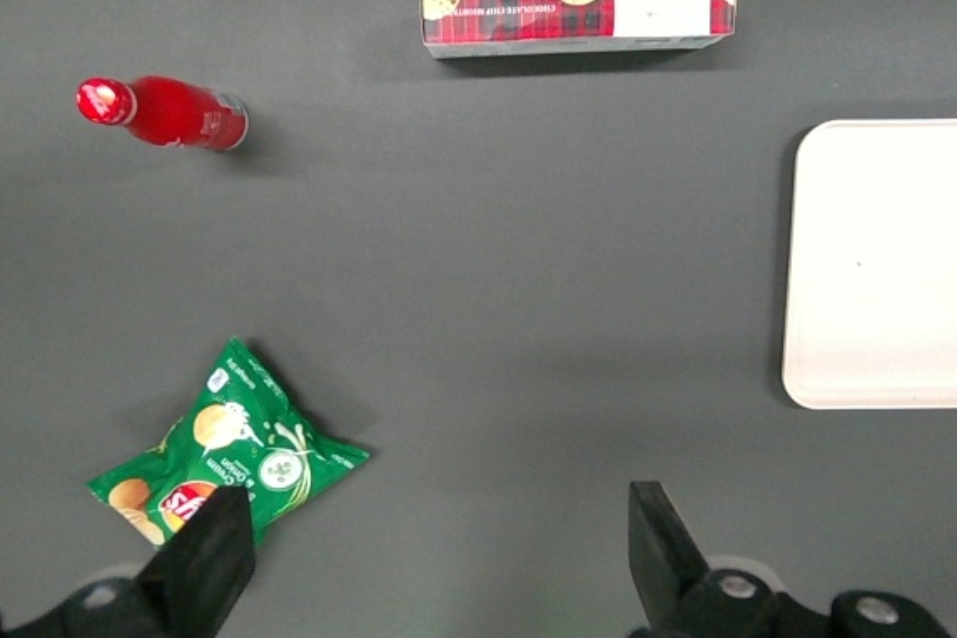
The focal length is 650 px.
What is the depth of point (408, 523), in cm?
65.6
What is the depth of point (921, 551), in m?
0.656
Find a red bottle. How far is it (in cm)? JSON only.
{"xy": [164, 114], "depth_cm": 43.1}
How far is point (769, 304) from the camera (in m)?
0.613
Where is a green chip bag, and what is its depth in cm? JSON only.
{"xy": [227, 453], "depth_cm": 59.3}
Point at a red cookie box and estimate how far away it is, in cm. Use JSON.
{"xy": [578, 19], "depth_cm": 47.8}
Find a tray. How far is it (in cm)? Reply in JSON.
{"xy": [904, 263], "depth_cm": 60.5}
